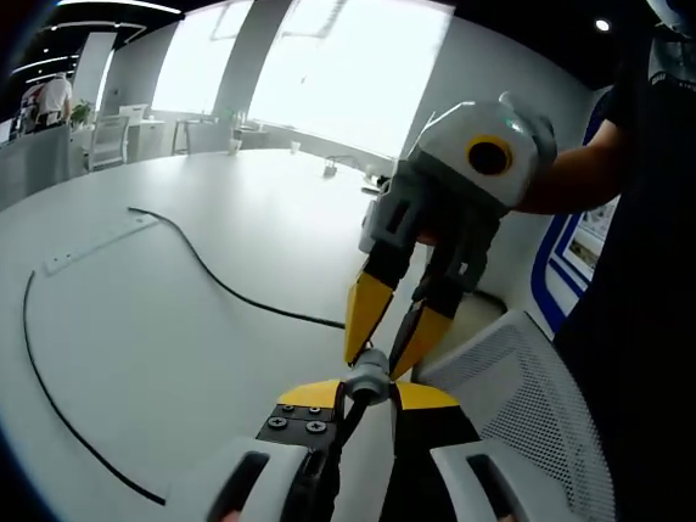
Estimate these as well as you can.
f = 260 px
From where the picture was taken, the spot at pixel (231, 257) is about 43 centimeters away.
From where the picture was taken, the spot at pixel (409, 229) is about 15 centimeters away.
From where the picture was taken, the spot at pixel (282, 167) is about 123 centimeters away.
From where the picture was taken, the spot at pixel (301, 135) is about 252 centimeters away.
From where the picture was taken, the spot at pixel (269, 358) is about 28 centimeters away.
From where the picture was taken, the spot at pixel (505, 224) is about 200 centimeters away.
